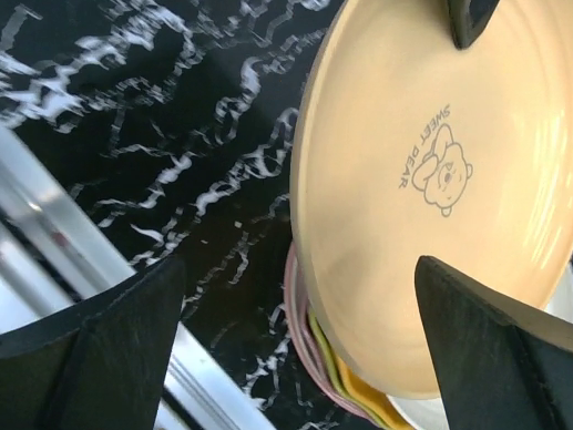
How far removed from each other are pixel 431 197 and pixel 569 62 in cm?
10.3

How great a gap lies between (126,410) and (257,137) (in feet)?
0.945

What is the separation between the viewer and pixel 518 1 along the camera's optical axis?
18.5cm

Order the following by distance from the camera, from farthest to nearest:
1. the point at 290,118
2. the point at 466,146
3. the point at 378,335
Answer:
1. the point at 290,118
2. the point at 466,146
3. the point at 378,335

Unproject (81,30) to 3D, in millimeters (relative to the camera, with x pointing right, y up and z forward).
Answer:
(-154, 139, 329)

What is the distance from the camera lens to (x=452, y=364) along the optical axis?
0.366ft

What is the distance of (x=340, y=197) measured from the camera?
16.0cm

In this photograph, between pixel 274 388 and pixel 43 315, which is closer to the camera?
pixel 43 315

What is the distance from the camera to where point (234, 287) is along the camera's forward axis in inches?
13.24

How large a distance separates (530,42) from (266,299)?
0.807 feet

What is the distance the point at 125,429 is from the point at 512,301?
95 millimetres

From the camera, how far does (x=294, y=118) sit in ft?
1.268

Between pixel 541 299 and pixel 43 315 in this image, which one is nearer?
pixel 541 299

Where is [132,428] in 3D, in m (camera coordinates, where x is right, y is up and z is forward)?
(-0.037, -0.052, 0.107)

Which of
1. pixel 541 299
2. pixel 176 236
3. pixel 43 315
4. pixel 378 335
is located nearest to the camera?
pixel 378 335

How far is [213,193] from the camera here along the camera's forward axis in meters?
0.344

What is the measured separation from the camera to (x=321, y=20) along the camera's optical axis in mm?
421

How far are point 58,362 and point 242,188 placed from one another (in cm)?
28.3

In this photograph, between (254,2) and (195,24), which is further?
(254,2)

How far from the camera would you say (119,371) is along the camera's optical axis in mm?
99

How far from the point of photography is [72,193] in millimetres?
305

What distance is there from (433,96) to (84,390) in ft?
0.535

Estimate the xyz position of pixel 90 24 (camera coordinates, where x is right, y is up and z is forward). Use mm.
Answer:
(-149, 145, 332)
